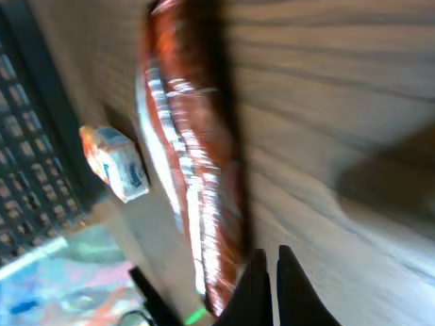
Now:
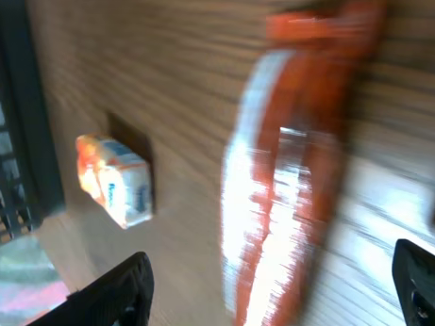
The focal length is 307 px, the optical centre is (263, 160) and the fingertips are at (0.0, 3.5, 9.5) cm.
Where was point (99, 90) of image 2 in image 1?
[92, 85]
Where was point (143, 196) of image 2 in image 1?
[135, 172]
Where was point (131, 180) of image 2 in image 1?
[119, 159]
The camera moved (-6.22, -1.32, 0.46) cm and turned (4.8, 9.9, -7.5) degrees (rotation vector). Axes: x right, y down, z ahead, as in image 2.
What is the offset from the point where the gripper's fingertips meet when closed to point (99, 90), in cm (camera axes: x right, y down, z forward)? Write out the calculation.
In image 1: (92, 85)
Lens distortion: small
With the camera's turn undone = (92, 85) rotated by (-4.8, -9.9, 7.5) degrees = (31, 77)
Parallax in x = 31 − 99 = -68 px
Pixels from centre = 31 − 263 = -232 px
Depth = (focal length × move right − pixels from centre × move ahead) / parallax = (307 × (-6.22) − (-232) × 0.46) / (-68) = (-1909.54 − (-106.72)) / (-68) = -1802.82 / (-68) = 26.5 cm
Right of the camera ≈ -14.3 cm
Down from the camera ≈ -6.1 cm
From the fingertips = (right, down, depth) − fingertips = (-14.3, -6.1, 26.5) − (0.0, 3.5, 9.5) = (-14.3, -9.6, 17.0) cm
Between the fingers? no
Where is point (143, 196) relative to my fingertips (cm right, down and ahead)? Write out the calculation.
In image 1: (135, 172)
Lens distortion: small
With the camera's turn undone = (135, 172) rotated by (-4.8, -9.9, 7.5) degrees = (64, 178)
Parallax in x = 64 − 143 = -79 px
Pixels from centre = 64 − 263 = -199 px
Depth = (focal length × move right − pixels from centre × move ahead) / parallax = (307 × (-6.22) − (-199) × 0.46) / (-79) = (-1909.54 − (-91.54)) / (-79) = -1818 / (-79) = 23.0 cm
Right of the camera = (x − centre x) × depth / focal length = (143 − 263) × 23.0 / 307 = -9.0 cm
Down from the camera = (y − centre y) × depth / focal length = (196 − 160) × 23.0 / 307 = 2.7 cm
From the fingertips = (right, down, depth) − fingertips = (-9.0, 2.7, 23.0) − (0.0, 3.5, 9.5) = (-9.0, -0.8, 13.5) cm
Between the fingers? no
